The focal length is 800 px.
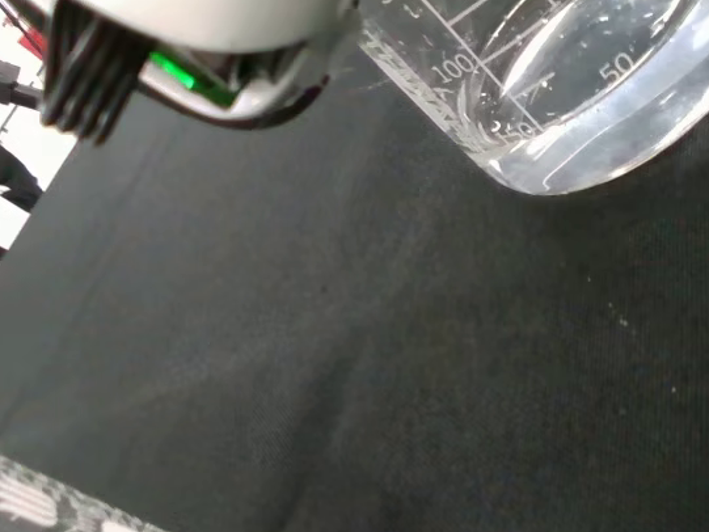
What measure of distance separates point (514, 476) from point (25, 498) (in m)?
0.074

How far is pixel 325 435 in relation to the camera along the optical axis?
176mm

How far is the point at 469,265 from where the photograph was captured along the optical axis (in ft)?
0.562

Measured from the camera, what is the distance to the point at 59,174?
2.194ft

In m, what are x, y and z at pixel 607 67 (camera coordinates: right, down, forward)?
(0.045, -0.035, 0.141)

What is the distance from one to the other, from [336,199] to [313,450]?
0.295 feet

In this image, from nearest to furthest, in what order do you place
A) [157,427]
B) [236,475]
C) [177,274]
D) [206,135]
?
[236,475] < [157,427] < [177,274] < [206,135]

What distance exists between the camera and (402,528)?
141 millimetres

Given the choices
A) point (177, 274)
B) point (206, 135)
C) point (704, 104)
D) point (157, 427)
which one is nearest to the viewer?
point (704, 104)

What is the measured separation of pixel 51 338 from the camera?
0.395 metres

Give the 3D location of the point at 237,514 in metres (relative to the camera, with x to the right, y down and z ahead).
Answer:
(-0.027, 0.057, 0.184)

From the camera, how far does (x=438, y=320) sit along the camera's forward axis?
0.169 m

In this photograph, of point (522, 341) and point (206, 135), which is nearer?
point (522, 341)

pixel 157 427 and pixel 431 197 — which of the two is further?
pixel 157 427

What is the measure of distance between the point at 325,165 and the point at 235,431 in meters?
0.097

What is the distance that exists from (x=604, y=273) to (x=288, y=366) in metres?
0.093

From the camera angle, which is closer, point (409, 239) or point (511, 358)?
point (511, 358)

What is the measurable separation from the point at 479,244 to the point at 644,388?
0.198 feet

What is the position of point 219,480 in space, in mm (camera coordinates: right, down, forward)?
(-33, 53, 199)

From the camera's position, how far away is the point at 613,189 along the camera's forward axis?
15.0 centimetres

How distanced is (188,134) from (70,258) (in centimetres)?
10.8

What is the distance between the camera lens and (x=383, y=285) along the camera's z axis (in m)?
0.193

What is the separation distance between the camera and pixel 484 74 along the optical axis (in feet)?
0.481
